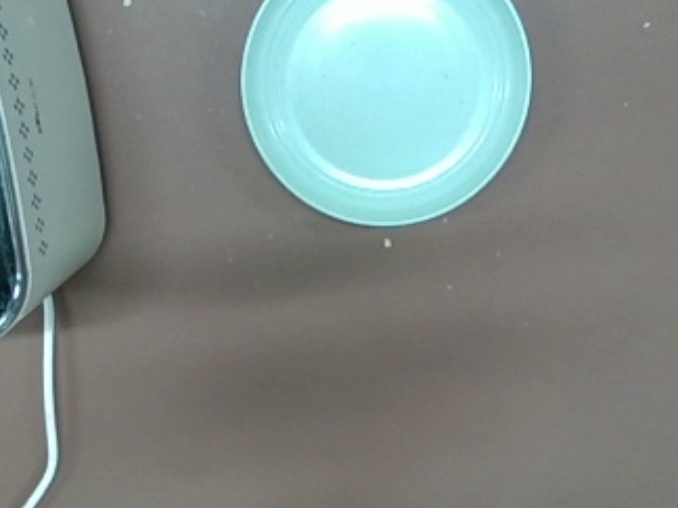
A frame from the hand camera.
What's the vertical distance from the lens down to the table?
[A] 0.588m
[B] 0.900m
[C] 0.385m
A
